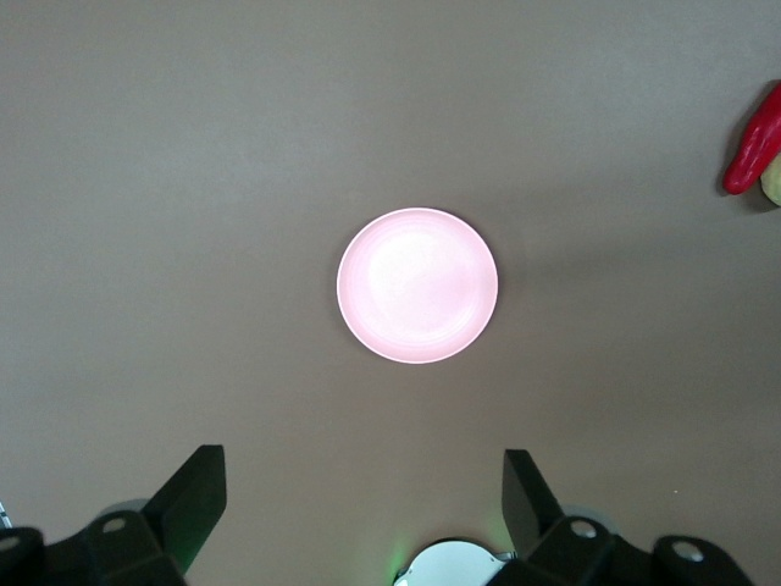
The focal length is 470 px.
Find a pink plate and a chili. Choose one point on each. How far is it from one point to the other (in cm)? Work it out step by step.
Pink plate: pixel (417, 286), depth ≈ 60.5 cm
Chili: pixel (753, 144), depth ≈ 53.5 cm
Difference in the image plane ≈ 41.2 cm
Depth difference = 60.5 − 53.5 = 7.0 cm
Straight-line distance = √(difference in the image plane² + depth difference²) = √(41.2² + 7.0²) = 41.8 cm
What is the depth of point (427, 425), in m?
0.663
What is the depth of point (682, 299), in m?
0.611
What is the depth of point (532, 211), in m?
0.584
